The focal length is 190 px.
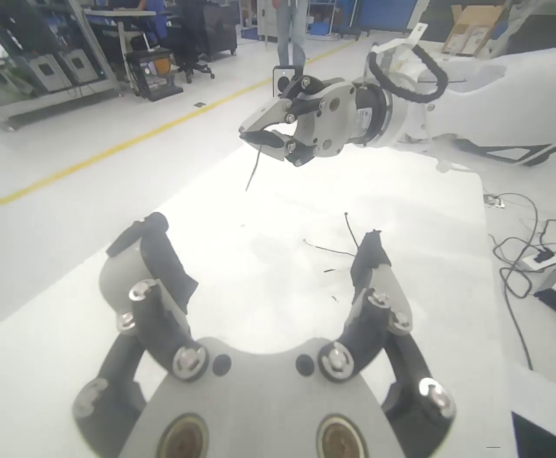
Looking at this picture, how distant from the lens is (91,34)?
6.542 feet

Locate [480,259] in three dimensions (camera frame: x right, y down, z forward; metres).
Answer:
(0.368, 0.055, 0.335)

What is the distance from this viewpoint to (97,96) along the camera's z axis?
239.9cm

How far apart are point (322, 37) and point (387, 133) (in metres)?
5.878

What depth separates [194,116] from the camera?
2.118 metres

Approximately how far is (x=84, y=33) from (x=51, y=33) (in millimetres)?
295

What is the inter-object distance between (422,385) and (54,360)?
388 mm

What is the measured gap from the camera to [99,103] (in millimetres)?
2309

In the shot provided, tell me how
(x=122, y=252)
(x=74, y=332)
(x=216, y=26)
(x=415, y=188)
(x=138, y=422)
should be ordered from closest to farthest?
(x=138, y=422)
(x=122, y=252)
(x=74, y=332)
(x=415, y=188)
(x=216, y=26)

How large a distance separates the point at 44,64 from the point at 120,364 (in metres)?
3.203

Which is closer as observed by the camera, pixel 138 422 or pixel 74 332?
pixel 138 422

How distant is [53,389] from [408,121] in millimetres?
514

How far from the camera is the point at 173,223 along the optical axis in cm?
38.7

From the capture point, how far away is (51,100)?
1974 millimetres

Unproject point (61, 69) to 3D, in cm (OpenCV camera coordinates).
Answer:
(-208.9, -160.0, 196.0)

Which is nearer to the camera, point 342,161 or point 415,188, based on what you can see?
point 415,188

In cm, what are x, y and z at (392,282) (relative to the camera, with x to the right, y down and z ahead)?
(5.7, 2.5, 8.8)

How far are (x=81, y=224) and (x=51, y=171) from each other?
2.442 feet

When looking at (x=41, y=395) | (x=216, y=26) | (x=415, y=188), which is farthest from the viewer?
(x=216, y=26)

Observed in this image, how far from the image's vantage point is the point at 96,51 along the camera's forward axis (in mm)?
2075

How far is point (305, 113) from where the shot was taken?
19.6cm

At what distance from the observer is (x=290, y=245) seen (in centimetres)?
35.4

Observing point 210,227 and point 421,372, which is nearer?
point 421,372
